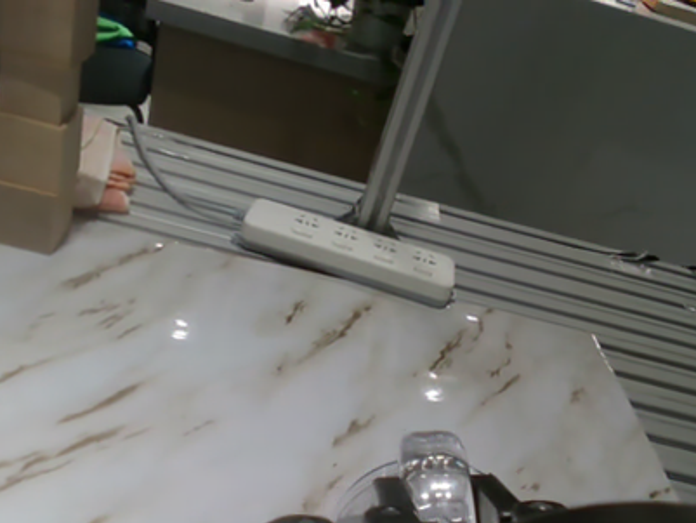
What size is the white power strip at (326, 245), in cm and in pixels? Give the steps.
True size ~ 22.1 cm
Edge pixels: (243, 219), (454, 285)
Apparent size = sqrt((454 - 243)**2 + (285 - 219)**2) = 221 px
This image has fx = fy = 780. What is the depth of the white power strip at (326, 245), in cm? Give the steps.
Distance = focal length * true size / apparent size = 780 * 22.1 / 221 = 78.0 cm
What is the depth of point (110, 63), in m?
2.444
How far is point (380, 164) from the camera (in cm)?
81.5
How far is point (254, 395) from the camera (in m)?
0.609
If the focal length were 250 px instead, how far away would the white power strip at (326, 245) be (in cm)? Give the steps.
Distance = focal length * true size / apparent size = 250 * 22.1 / 221 = 25.0 cm
